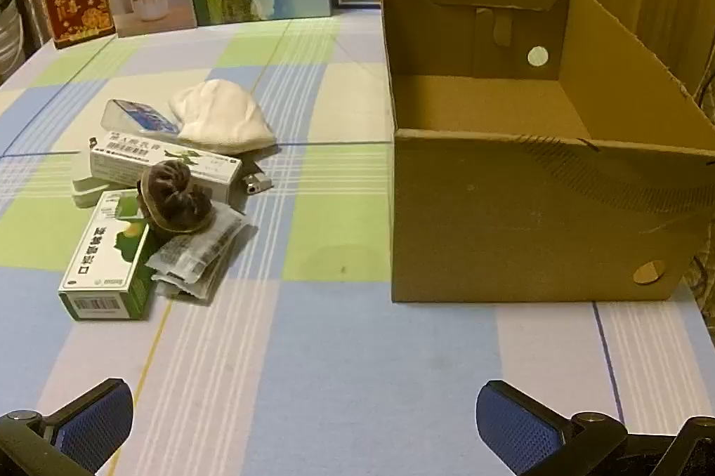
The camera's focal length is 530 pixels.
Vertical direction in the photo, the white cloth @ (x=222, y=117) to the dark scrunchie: down.
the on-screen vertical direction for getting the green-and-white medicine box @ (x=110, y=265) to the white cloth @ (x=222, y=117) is up
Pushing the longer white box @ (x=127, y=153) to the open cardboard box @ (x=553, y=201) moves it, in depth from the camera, closer
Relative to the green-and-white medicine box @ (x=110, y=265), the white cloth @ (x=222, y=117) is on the right in the image.
